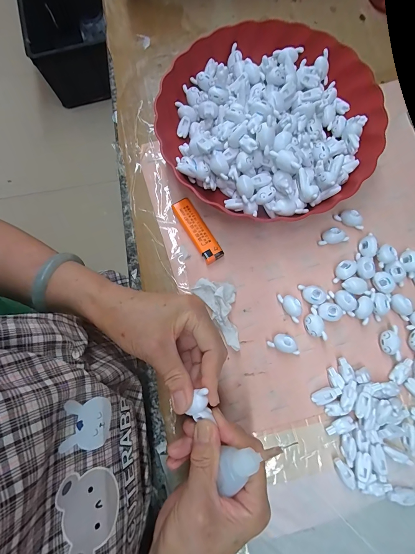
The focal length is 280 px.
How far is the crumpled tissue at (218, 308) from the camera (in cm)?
29.3
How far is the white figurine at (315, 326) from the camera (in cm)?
29.1
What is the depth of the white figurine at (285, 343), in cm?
28.6
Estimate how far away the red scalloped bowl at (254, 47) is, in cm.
31.8
